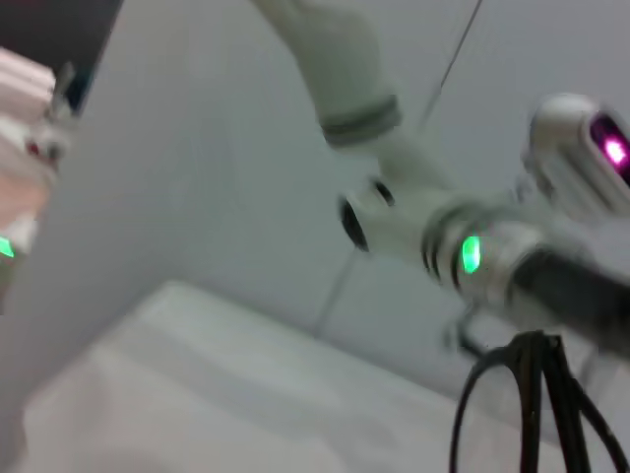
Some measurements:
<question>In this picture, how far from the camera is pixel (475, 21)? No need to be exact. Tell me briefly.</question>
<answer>Roughly 0.67 m from the viewpoint.</answer>
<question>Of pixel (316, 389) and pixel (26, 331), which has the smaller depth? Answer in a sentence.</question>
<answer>Pretty sure it's pixel (316, 389).</answer>
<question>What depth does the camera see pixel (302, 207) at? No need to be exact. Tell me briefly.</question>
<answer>0.72 m, roughly.</answer>
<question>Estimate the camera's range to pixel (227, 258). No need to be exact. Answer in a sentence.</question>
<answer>Pixel (227, 258) sits about 0.74 m away.</answer>
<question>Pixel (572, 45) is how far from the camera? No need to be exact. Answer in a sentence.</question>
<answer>It's about 0.68 m away.</answer>
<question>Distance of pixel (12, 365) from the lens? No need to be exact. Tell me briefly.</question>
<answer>About 0.77 m.</answer>
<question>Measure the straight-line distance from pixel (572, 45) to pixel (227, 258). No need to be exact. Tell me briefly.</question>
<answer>Approximately 0.47 m.</answer>
